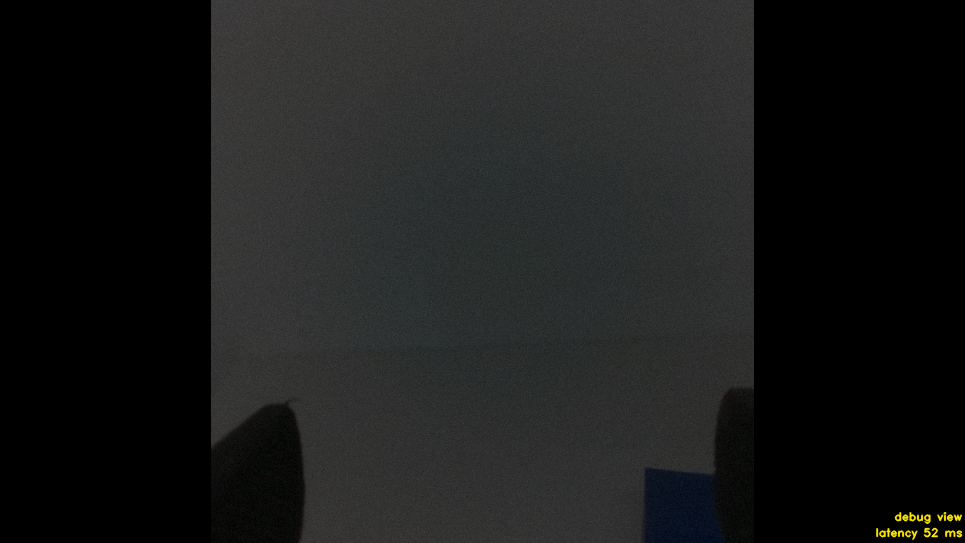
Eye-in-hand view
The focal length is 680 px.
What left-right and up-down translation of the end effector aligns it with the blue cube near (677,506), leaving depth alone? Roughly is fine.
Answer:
Right by 10 cm, then down by 17 cm
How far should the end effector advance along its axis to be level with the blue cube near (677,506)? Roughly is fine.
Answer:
19 cm
